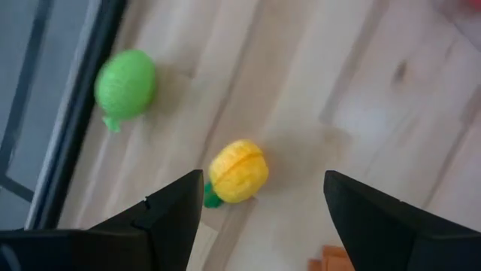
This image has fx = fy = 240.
Input: Suppose the green fruit at pixel (125, 86) gets carried past the yellow fruit at pixel (237, 172) to its far side. Would it go left or right across the image?
Output: Right.
Input: After rotating this photo by 360 degrees, is the yellow fruit at pixel (237, 172) to the left or right of the green fruit at pixel (125, 86)?
Output: Right.
